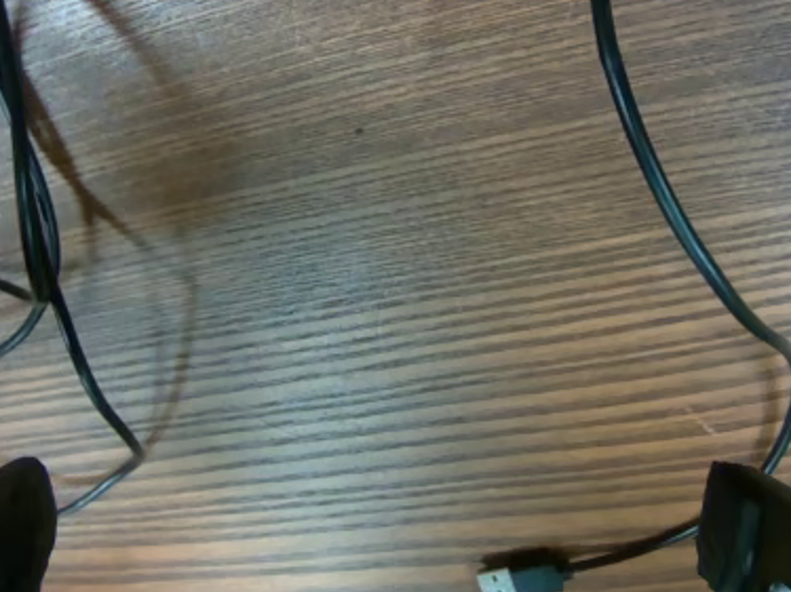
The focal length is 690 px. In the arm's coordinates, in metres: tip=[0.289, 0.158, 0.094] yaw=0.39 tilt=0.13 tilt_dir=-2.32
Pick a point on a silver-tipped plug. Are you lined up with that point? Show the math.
Silver-tipped plug: pixel (515, 586)
Where the gripper would land: (434, 195)
Error right in the picture ≈ 0.035 m
Error up in the picture ≈ -0.153 m
Picture right, in the arm's axes = (cos(yaw), sin(yaw)) = (cos(0.39), sin(0.39)) = (0.925, 0.380)
Picture up, in the arm's axes = (-sin(yaw), cos(yaw)) = (-0.380, 0.925)
Move = error right × picture right + error up × picture up = 0.035 × (0.925, 0.380) + (-0.153) × (-0.380, 0.925) = (0.091, -0.128) m
New position = tip + move = (0.289, 0.158) + (0.091, -0.128) = (0.380, 0.030) m
Length of the move = √(0.091² + (-0.128)²) = 0.157 m
Lined up (within 0.02 m)? 0.157 ≥ 0.02, so no
